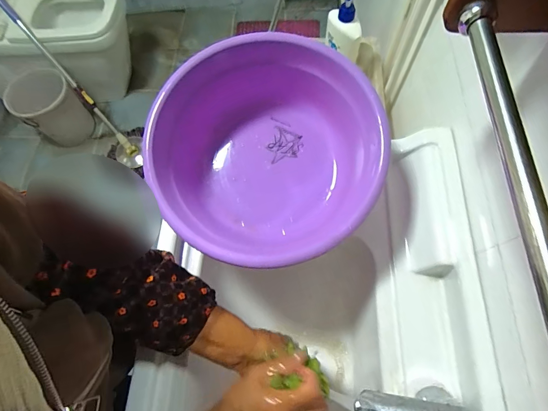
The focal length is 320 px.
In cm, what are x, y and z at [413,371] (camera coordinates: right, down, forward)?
(19.1, 22.8, 43.5)

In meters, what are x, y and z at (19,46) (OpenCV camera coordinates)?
(-1.009, -0.631, 1.255)

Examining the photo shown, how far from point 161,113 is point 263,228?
9.00 inches

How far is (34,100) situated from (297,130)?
154.1 centimetres

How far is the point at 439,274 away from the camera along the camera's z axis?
46.5cm

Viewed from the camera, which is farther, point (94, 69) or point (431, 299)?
point (94, 69)

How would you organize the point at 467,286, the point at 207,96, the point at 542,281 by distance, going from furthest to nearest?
the point at 207,96 → the point at 467,286 → the point at 542,281

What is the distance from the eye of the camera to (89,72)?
135.0cm

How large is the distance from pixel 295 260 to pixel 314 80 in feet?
0.879

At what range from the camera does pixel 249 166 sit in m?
0.536

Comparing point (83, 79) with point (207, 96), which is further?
point (83, 79)

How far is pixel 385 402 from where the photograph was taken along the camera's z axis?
335 millimetres

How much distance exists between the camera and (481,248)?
0.426m

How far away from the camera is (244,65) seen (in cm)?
47.4

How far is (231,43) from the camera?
1.447ft

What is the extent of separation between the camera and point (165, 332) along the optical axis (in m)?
0.360

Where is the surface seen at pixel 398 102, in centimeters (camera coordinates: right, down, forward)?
(30.8, -25.5, 78.4)

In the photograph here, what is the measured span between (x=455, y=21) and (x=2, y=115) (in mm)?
2069

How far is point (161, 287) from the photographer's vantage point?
0.357 metres

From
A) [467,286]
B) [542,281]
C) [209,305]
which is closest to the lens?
[542,281]

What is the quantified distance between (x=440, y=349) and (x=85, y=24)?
1644mm

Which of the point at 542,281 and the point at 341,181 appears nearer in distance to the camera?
the point at 542,281

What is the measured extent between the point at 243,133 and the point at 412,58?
1.399 feet
